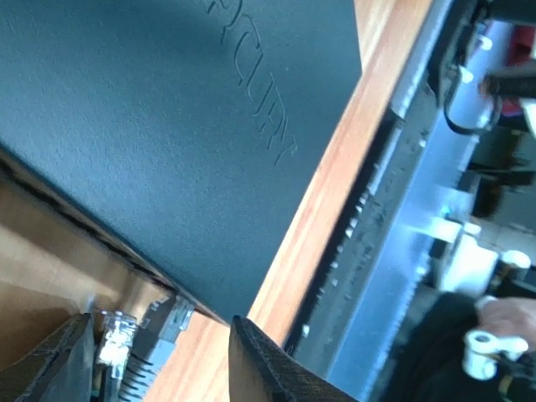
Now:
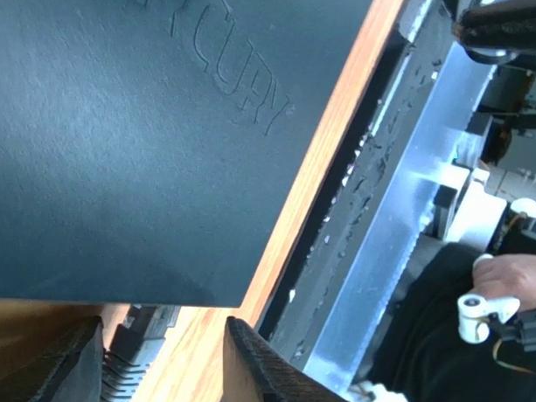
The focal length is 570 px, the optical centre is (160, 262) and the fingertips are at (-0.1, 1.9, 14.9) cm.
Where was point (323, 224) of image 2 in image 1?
[331, 269]
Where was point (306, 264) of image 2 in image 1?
[317, 303]
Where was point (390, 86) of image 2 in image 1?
[385, 153]
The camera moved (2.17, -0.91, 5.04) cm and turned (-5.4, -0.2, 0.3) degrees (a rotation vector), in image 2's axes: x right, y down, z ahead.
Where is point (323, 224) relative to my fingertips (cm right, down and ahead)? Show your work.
In image 1: (331, 269)
Lens distortion: small
Corrected for the turn = (331, 269) rotated by (5.4, 0.2, -0.3) degrees = (334, 214)
Parallax in x = 334 − 323 = 11 px
Pixels from centre = 334 − 160 = 174 px
Depth = (focal length × move right − pixels from centre × move ahead) ÷ parallax = (570 × 2.17 − 174 × 5.04) ÷ 11 = (1236.9 − 876.96) ÷ 11 = 359.94 ÷ 11 = 32.7 cm
Right of the camera = (x − centre x) × depth ÷ focal length = (323 − 160) × 32.7 ÷ 570 = 9.4 cm
Down from the camera = (y − centre y) × depth ÷ focal length = (224 − 262) × 32.7 ÷ 570 = -2.2 cm
From the fingertips = (right, down, depth) − fingertips = (9.4, -2.2, 32.7) − (-0.1, 1.9, 14.9) = (9.5, -4.1, 17.8) cm
Between the fingers? no
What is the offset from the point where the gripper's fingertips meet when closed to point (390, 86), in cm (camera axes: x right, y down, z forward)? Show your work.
In image 1: (385, 153)
Lens distortion: small
Corrected for the turn = (385, 153) rotated by (5.4, 0.2, -0.3) degrees = (392, 95)
Parallax in y = 95 − 86 = 9 px, too small to triangulate
Depth ≈ 32.2 cm
Right of the camera ≈ 13.1 cm
Down from the camera ≈ -10.1 cm
From the fingertips = (right, down, depth) − fingertips = (13.1, -10.1, 32.2) − (-0.1, 1.9, 14.9) = (13.2, -12.0, 17.3) cm
Between the fingers? no
